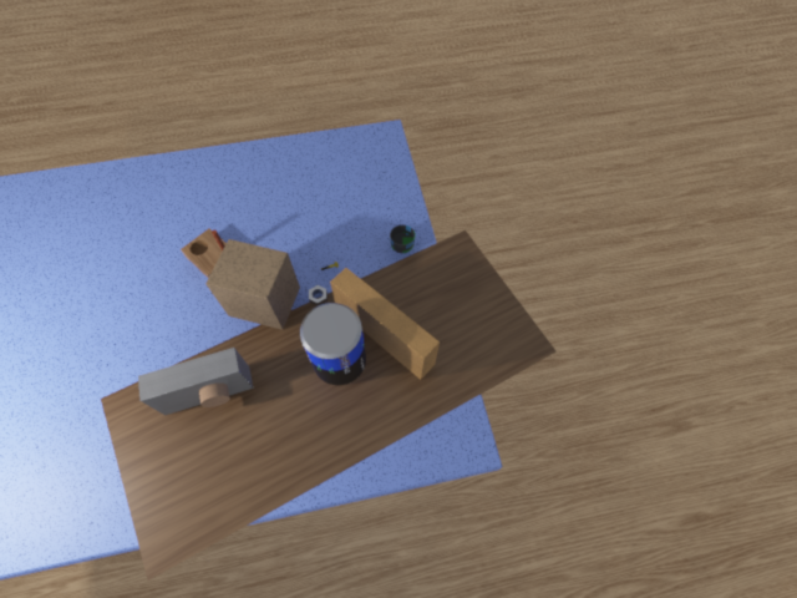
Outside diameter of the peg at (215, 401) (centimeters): 3.4
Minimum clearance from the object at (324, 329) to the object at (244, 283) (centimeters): 6.0
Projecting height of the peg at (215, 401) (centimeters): 1.7
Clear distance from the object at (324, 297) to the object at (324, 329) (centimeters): 5.5
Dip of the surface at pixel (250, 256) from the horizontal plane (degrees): 0
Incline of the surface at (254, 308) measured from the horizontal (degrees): 90
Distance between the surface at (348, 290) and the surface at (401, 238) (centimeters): 17.2
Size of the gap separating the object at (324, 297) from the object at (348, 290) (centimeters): 1.8
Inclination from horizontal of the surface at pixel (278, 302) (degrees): 90
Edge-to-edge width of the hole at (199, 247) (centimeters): 2.7
